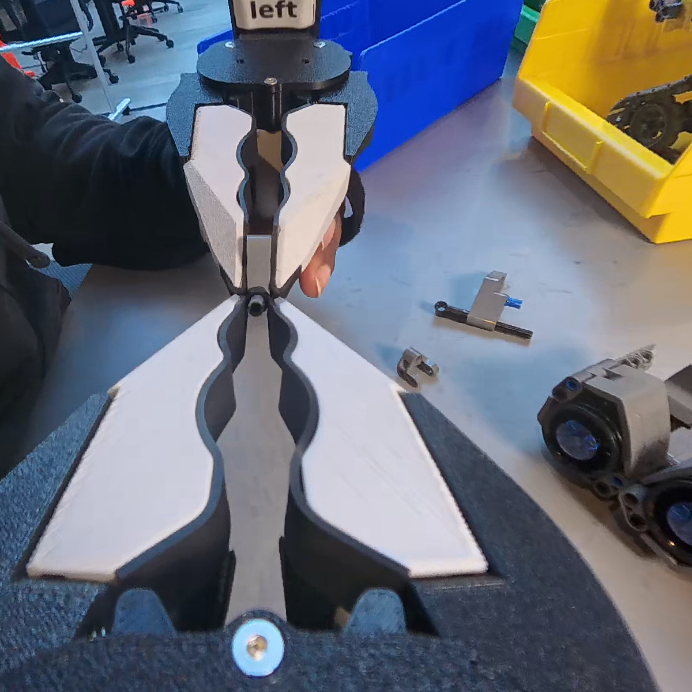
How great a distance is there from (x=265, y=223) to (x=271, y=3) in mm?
100

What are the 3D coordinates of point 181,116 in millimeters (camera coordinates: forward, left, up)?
(190, 73, 100)

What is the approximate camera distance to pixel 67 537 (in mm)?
60

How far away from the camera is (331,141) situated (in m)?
0.187

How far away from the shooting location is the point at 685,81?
13.73 inches

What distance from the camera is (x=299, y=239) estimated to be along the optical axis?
0.160 m

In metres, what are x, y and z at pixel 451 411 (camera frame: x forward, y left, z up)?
(0.253, -0.049, -0.033)

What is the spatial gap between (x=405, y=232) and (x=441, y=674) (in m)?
0.342

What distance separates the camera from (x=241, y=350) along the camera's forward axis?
124 millimetres

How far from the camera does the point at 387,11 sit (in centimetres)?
60.5

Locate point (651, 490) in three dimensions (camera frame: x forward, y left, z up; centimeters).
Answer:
(19.0, -10.4, -5.1)

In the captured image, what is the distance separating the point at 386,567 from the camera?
6.6 centimetres

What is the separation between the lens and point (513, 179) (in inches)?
16.26

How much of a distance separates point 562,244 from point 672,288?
0.066m

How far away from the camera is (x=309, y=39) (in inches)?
9.05
